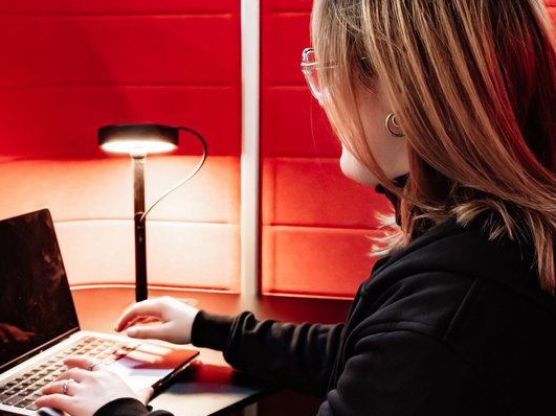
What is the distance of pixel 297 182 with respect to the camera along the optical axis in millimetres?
2126

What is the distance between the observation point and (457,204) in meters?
0.97

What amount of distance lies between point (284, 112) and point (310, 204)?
27 centimetres

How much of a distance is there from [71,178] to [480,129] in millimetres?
1436

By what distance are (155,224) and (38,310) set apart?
2.06 feet

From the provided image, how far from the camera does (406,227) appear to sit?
3.56ft

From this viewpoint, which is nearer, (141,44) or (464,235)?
(464,235)

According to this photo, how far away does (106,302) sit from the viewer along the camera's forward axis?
6.67ft

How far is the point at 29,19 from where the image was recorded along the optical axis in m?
1.95

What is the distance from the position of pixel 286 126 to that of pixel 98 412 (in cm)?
110

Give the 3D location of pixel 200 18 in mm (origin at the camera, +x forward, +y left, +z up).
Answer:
(2049, 211, 519)

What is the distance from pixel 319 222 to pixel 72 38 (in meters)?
0.85

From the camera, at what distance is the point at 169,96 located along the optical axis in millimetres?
2103

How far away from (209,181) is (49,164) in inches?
17.6

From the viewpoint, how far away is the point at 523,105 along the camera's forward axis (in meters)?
1.00

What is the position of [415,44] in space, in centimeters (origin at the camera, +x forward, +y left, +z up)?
(95, -17, 20)

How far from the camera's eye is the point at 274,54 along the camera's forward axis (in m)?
2.05

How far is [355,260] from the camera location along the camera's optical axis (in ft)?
7.06

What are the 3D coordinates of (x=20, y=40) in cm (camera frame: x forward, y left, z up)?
(193, 67, 44)

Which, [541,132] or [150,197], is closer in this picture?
[541,132]

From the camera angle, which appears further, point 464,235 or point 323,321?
point 323,321

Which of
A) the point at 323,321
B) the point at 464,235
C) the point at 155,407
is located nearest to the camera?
the point at 464,235

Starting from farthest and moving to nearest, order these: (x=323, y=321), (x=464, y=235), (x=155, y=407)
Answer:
(x=323, y=321) → (x=155, y=407) → (x=464, y=235)
